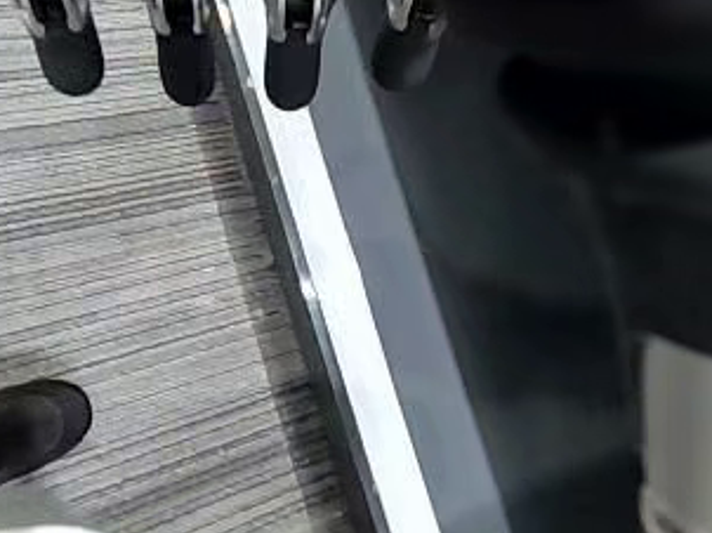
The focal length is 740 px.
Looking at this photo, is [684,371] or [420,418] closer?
[684,371]

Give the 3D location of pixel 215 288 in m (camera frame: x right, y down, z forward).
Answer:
(-0.129, 0.021, 0.664)

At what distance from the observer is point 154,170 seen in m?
0.659

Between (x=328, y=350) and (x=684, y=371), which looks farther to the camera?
(x=328, y=350)

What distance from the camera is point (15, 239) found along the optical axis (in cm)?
59.0

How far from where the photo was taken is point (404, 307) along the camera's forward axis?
563 mm

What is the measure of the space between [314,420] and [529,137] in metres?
0.640

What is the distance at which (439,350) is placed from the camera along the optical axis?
1.875ft

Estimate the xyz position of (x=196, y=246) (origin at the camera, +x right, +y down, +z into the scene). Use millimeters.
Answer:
(-146, -18, 663)

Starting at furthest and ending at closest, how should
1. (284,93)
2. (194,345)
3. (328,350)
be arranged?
(194,345), (328,350), (284,93)

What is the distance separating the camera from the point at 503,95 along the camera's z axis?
70 millimetres

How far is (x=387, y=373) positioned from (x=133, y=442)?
0.226m

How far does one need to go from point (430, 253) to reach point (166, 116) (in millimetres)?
284

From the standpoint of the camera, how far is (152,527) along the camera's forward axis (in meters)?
0.597

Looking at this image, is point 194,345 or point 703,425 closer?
point 703,425

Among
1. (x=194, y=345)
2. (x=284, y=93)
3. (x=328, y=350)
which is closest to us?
(x=284, y=93)

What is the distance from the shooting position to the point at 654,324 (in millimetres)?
72

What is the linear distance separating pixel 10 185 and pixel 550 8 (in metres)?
0.622

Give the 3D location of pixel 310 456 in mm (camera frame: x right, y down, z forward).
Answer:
(-43, 174, 676)

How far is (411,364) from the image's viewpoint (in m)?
0.559

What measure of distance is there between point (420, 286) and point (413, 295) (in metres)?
0.010

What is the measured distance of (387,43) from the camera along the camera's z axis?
168 mm

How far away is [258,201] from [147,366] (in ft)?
0.595
